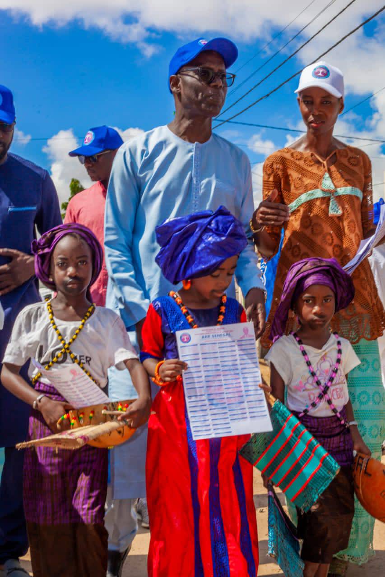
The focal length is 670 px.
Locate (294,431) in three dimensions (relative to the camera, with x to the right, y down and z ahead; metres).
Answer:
(0.50, 0.69, 3.25)

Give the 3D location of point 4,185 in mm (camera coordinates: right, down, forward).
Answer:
(-1161, -636, 4137)

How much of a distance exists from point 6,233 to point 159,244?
121 centimetres

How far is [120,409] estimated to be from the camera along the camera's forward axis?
312cm

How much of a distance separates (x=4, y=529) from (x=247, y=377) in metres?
1.86

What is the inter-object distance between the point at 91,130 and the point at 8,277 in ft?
7.52

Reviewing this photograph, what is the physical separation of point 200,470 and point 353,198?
73.5 inches

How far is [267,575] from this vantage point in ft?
13.1

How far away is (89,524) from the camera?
10.4 ft

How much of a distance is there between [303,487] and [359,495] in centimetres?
40

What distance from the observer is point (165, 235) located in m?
3.28

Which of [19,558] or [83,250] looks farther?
[19,558]

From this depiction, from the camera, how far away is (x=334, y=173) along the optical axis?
402 cm

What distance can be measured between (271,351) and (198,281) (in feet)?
2.11

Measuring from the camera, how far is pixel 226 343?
10.4 ft

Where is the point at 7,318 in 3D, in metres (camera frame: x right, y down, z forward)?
(-1.11, 0.18, 4.02)

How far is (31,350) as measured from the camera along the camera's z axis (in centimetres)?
328

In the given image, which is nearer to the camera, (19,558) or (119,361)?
(119,361)

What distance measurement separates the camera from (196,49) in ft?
11.5

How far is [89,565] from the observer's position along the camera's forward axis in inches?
126
